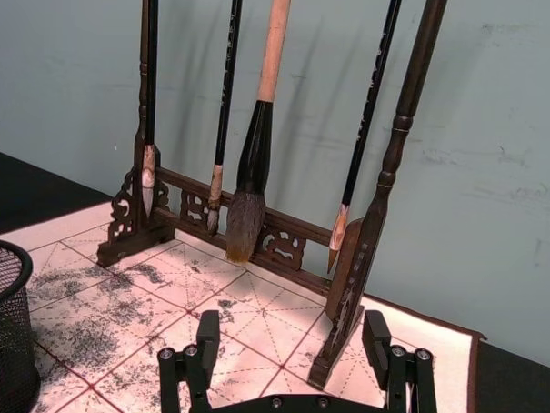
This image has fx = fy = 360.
Query: how far apart the point at 170,85 and the pen holder near 5,335
Reply in plain English.
Result: In the real scene, the point at 170,85 and the pen holder near 5,335 are separated by 0.350 metres, point to point.
Query: The point at 260,290 — depth? Reply in plain English.
Result: The point at 260,290 appears at a camera distance of 0.381 metres.
Query: How much further away from here is the point at 129,284 than the pen holder near 5,335? Reply in plain English.
Result: Along the depth axis, the point at 129,284 lies beyond the pen holder near 5,335 by 0.160 metres.
Query: What distance separates the point at 324,392 from the camera? Reply in plain English.
Result: The camera depth at the point at 324,392 is 0.273 metres.
Query: What's the camera depth reading for the point at 98,231? Reply in plain English.
Result: Along the camera's viewing axis, the point at 98,231 is 0.439 metres out.
Query: How much is the distance from the point at 33,51 to the point at 129,284? Reply in plain English.
Result: The distance of the point at 33,51 from the point at 129,284 is about 0.452 metres.
